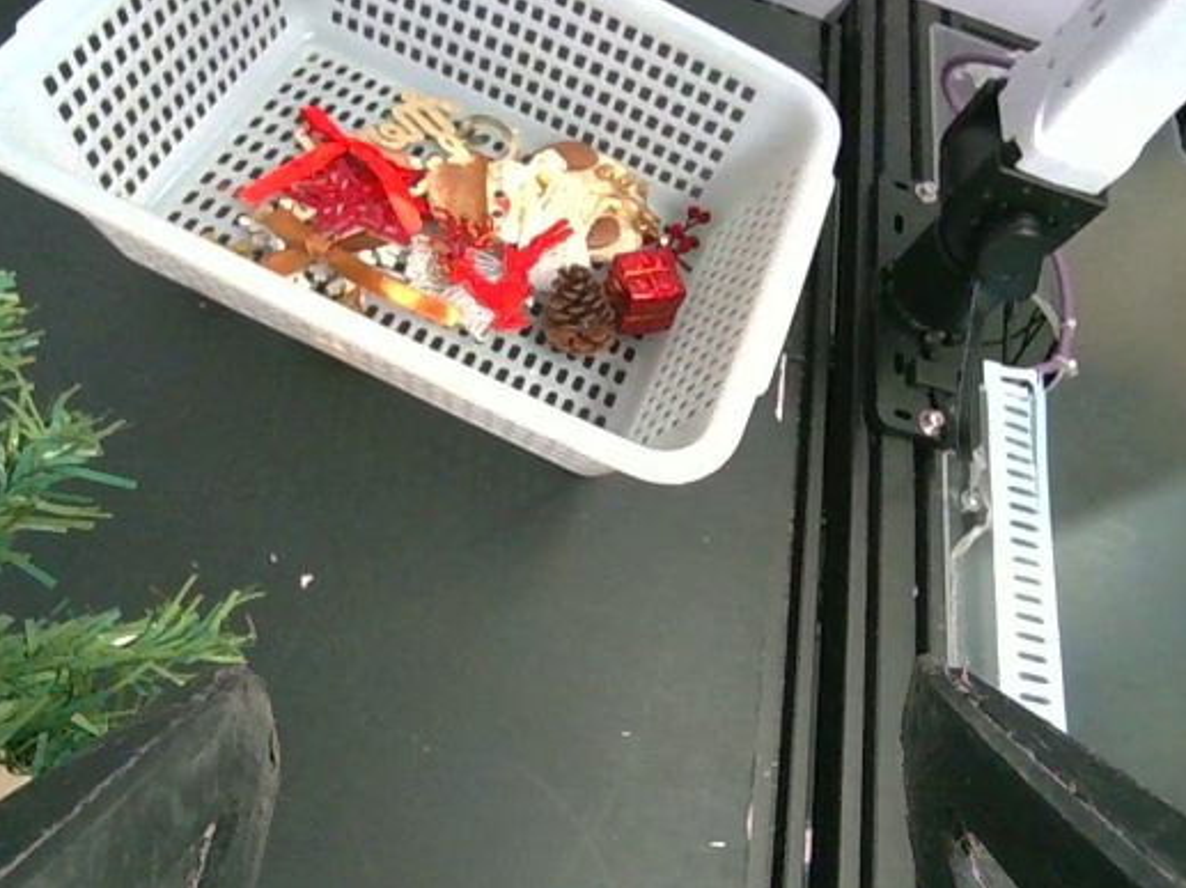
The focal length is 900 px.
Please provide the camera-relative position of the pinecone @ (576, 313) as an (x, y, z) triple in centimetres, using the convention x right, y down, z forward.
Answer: -0.7, -4.7, 46.7
